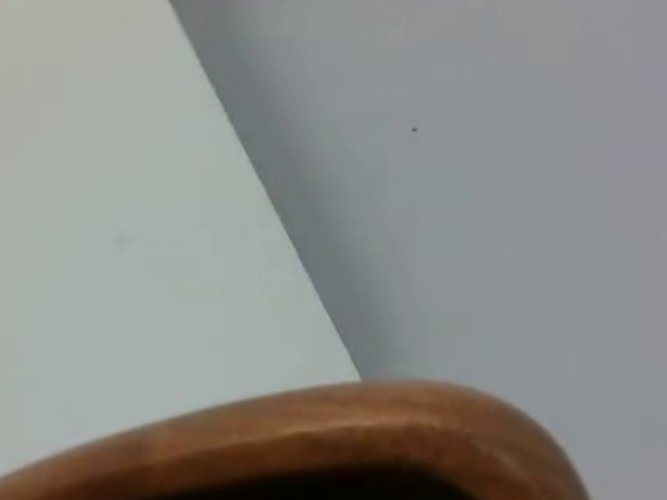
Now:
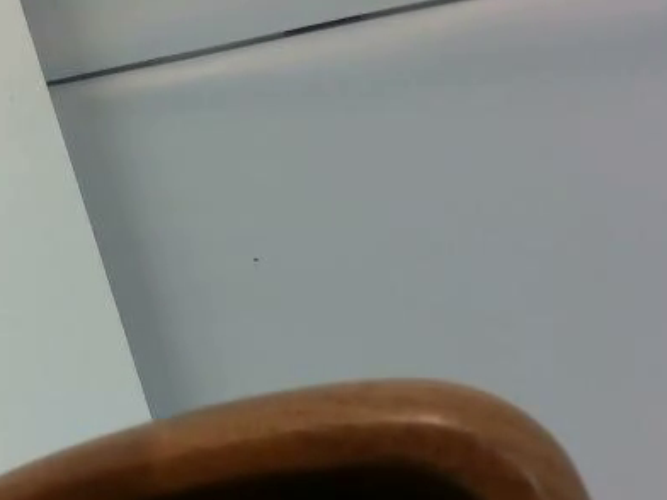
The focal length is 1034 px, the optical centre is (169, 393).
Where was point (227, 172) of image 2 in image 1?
[361, 35]
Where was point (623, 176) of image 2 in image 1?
out of view
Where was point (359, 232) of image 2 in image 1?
[517, 69]
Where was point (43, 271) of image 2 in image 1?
[184, 179]
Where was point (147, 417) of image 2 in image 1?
[321, 314]
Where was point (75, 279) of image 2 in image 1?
[221, 183]
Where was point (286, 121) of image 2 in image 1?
out of view
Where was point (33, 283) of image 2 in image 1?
[174, 193]
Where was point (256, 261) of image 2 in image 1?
[409, 126]
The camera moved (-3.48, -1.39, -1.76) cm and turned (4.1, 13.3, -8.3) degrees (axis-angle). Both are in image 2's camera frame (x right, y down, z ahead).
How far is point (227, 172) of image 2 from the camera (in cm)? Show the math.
In image 1: (361, 35)
Lens distortion: small
Corrected for the turn = (361, 35) rotated by (-4.1, -13.3, 8.3) degrees = (160, 135)
Shift in x = 160 - 227 = -67 px
Pixels from centre = 160 - 169 = -9 px
Depth = (focal length * move right - pixels from centre * move ahead) / shift = (1034 * (-3.48) - (-9) * (-1.76)) / (-67) = (-3598.32 - 15.84) / (-67) = -3614.16 / (-67) = 53.9 cm
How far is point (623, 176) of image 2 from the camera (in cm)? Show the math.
In image 1: out of view, so can't triangulate
Depth by eye: about 44.1 cm
